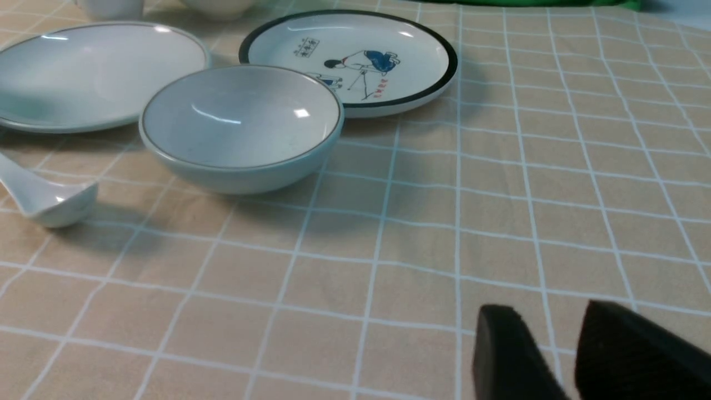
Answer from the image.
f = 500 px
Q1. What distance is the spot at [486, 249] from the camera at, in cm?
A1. 31.5

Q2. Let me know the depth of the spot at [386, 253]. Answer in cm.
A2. 30.8

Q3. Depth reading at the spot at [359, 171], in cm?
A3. 36.6

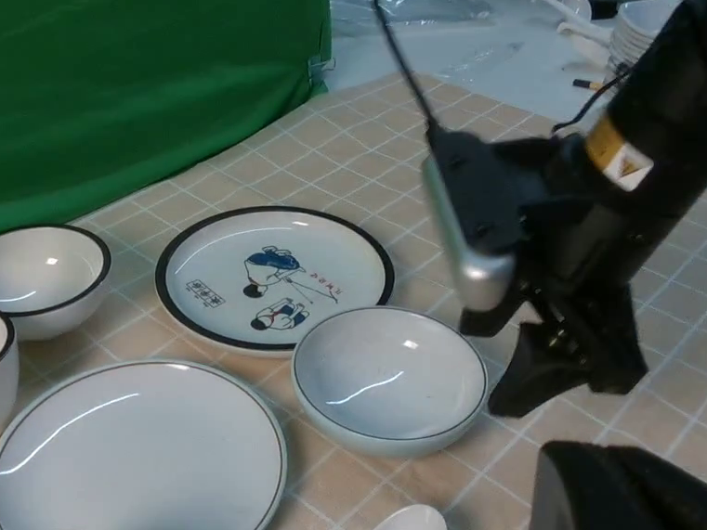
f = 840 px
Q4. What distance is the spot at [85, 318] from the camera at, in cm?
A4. 60.8

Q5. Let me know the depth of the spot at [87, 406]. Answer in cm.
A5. 55.4

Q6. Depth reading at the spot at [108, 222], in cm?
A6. 75.3

